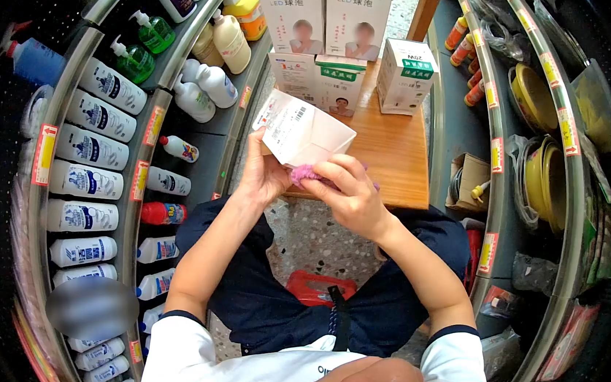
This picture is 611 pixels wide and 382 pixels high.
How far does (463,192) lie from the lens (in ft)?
1.945

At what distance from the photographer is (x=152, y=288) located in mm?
555

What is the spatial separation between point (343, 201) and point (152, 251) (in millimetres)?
636

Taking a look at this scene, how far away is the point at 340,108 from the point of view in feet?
1.419

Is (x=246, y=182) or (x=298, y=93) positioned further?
(x=298, y=93)

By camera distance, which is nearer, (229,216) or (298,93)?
(229,216)

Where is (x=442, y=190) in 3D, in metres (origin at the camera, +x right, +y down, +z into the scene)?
(0.494, -0.003, 0.698)

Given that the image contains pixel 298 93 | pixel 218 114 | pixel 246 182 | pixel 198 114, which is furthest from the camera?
pixel 218 114

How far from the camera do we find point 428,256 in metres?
0.301

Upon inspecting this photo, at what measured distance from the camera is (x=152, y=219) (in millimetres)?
564

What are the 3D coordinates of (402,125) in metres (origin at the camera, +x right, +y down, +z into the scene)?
(0.214, -0.144, 0.444)

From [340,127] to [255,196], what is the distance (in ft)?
0.516

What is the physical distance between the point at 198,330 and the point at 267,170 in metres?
0.269

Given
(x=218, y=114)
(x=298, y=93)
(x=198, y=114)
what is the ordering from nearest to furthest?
(x=298, y=93)
(x=198, y=114)
(x=218, y=114)

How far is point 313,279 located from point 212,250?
1.795ft

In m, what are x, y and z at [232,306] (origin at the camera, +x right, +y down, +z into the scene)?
(-0.167, 0.266, 0.447)

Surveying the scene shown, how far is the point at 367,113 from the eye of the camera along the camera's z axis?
459 mm

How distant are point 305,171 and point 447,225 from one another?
0.304m

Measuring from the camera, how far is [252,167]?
32.4 cm

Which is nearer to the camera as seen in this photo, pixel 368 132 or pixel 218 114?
pixel 368 132

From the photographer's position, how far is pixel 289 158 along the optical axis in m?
0.272

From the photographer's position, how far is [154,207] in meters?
0.577

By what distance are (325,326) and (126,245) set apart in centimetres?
49.6
